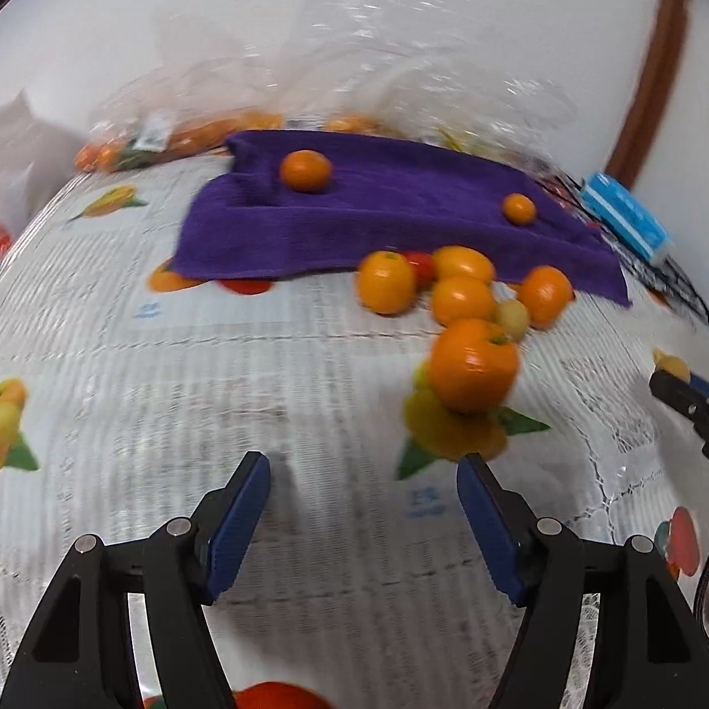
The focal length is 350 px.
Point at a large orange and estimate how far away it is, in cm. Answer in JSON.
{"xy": [474, 363], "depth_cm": 13.5}
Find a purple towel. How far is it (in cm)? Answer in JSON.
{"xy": [392, 194], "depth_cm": 29.0}
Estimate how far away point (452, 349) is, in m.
0.141
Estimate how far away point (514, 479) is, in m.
0.137
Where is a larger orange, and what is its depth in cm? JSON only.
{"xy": [386, 280], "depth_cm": 17.2}
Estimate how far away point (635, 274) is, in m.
0.331
